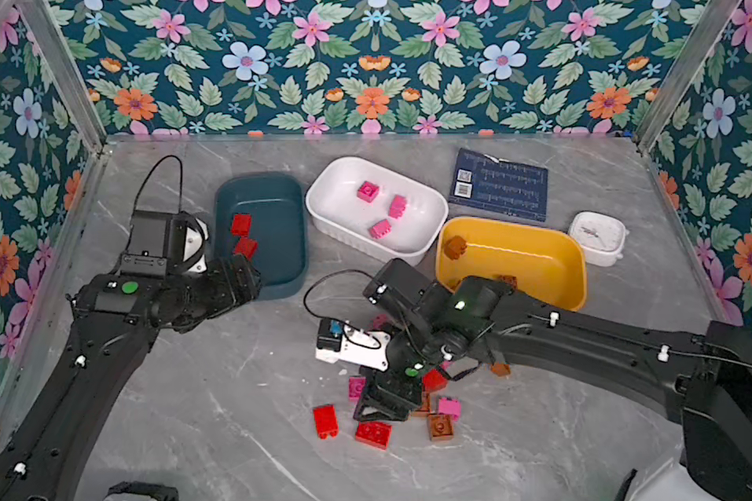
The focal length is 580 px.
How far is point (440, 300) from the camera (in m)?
0.650
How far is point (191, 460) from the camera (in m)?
0.828
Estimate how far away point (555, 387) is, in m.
0.892
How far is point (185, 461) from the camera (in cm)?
82.5
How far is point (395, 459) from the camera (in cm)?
82.8
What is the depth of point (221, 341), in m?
0.942
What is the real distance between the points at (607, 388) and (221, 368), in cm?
59.8
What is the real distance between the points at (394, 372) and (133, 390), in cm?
43.6
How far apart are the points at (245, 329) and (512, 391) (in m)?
0.434
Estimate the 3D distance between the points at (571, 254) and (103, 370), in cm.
77.8
